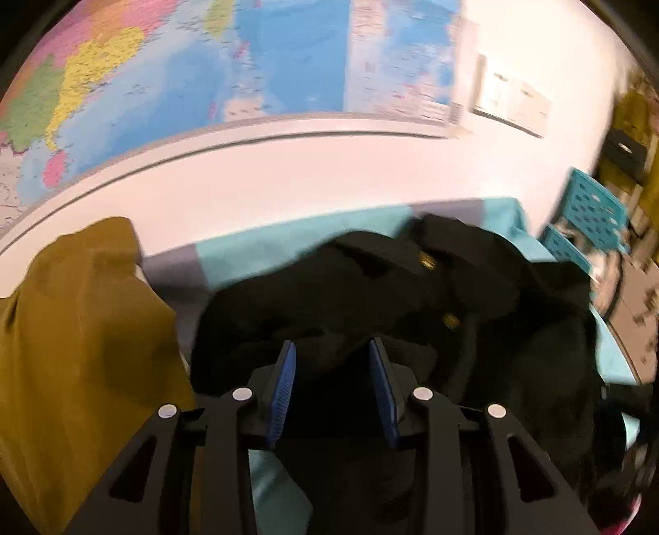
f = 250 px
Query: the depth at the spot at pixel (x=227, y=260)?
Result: approximately 9.9 inches
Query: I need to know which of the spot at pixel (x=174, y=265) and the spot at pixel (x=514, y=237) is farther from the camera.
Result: the spot at pixel (x=514, y=237)
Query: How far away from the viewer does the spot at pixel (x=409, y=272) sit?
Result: approximately 8.6 inches
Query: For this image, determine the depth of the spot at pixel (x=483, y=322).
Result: approximately 8.4 inches
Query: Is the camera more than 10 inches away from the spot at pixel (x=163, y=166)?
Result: no
